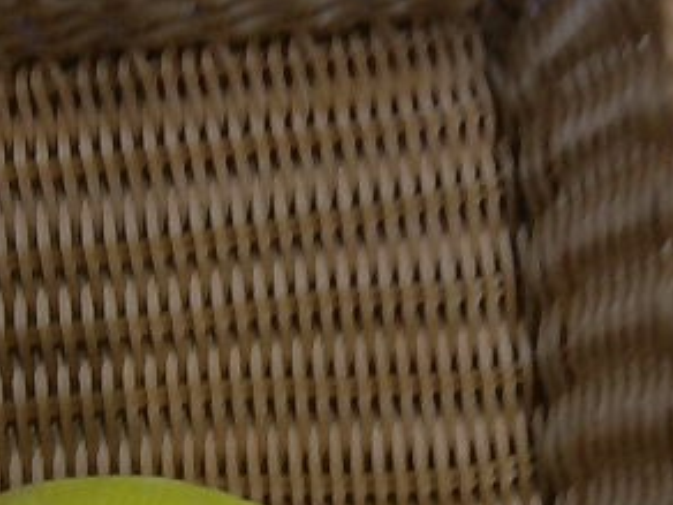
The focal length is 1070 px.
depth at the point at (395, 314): 11 inches.
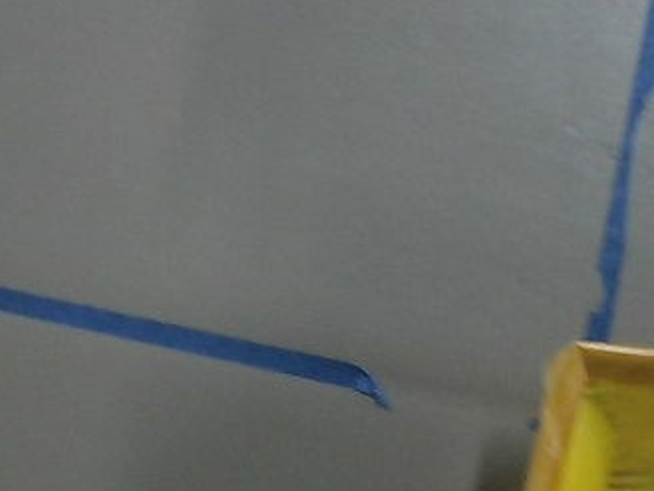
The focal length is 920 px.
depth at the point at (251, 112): 16 inches.
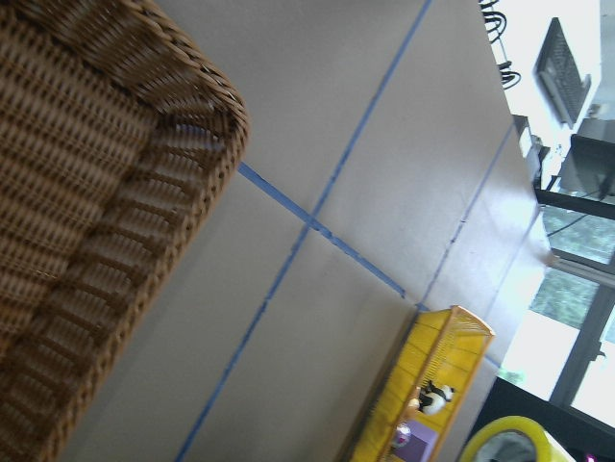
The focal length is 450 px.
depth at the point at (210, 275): 17 inches.
